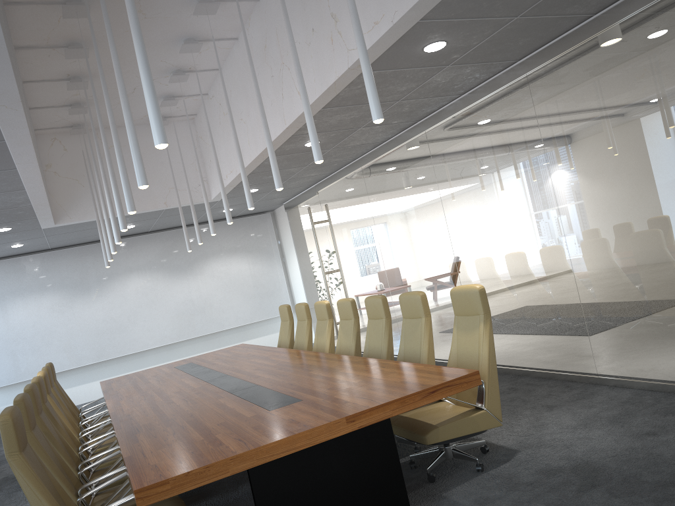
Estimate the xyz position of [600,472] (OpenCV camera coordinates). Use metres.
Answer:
(1.83, 1.53, 4.08)

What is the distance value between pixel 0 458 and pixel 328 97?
8023 millimetres

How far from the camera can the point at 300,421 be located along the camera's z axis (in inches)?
147

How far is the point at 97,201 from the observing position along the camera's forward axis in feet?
28.0

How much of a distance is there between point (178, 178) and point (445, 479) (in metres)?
7.54

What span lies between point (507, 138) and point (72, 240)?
8.94 metres

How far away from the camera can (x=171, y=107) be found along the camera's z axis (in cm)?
965

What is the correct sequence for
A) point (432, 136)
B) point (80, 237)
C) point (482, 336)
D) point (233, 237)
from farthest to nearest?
1. point (233, 237)
2. point (80, 237)
3. point (432, 136)
4. point (482, 336)

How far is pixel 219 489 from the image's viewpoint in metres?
5.54

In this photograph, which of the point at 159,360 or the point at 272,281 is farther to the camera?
the point at 272,281

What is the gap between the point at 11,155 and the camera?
5.45 m

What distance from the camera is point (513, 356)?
7.26 meters

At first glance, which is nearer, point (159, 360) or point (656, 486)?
point (656, 486)

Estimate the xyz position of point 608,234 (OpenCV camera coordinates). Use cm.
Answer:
(261, -18, 564)

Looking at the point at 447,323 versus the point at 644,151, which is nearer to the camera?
the point at 644,151

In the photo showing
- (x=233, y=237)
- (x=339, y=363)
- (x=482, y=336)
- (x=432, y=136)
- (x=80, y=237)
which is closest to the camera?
(x=482, y=336)

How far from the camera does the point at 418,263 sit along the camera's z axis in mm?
8813

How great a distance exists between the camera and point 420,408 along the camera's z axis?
5.06m

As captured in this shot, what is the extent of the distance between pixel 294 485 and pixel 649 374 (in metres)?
3.76

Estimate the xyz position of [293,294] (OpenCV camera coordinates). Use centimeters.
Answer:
(-106, 100, 1420)

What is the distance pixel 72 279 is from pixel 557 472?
35.4 feet

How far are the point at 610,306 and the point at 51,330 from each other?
1061cm

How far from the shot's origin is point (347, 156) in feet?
30.8
